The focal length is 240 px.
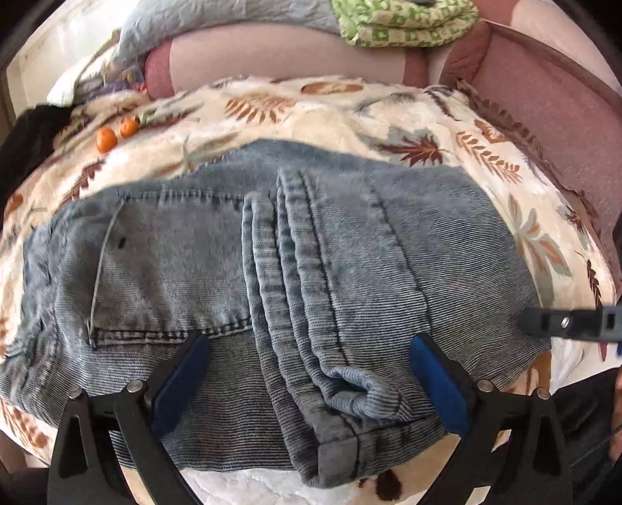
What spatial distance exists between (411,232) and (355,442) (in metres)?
0.127

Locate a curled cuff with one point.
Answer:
(364, 394)

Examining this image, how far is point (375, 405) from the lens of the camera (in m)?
0.080

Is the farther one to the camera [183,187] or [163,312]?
[183,187]

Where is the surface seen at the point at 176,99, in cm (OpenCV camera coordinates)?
(-29.0, -33.9, 38.9)

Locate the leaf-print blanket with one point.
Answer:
(349,113)

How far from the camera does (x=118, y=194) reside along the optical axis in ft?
0.449

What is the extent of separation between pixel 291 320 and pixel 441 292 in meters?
0.087

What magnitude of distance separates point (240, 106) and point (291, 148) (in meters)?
0.200

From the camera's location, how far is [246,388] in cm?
9.4

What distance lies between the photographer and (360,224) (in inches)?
5.75

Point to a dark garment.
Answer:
(21, 140)

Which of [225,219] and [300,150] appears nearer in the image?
[225,219]

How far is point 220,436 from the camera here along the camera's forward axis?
0.078 m

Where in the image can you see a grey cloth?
(215,15)

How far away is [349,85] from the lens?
43.1cm

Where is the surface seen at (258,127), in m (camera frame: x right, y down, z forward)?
(-0.066, -0.160, 0.274)

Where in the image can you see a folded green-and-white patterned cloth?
(404,23)

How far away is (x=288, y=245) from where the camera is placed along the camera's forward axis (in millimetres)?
134

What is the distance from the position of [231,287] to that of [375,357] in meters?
0.081

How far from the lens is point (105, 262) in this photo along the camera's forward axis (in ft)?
0.333

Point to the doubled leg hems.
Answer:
[293, 247]

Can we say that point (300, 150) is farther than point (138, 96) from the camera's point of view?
No
